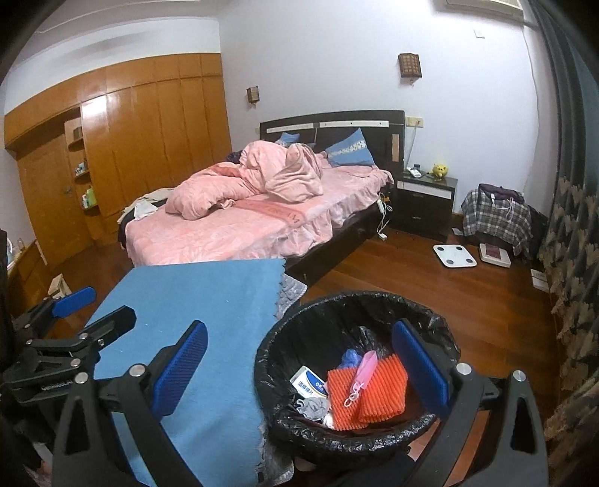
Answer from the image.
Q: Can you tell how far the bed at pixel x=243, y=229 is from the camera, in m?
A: Around 1.02 m.
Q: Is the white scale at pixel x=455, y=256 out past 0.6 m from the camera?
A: Yes.
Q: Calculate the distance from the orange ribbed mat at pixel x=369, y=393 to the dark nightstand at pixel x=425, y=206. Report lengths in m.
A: Around 1.63 m.
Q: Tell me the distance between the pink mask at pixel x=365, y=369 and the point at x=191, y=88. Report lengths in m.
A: Around 3.94 m.
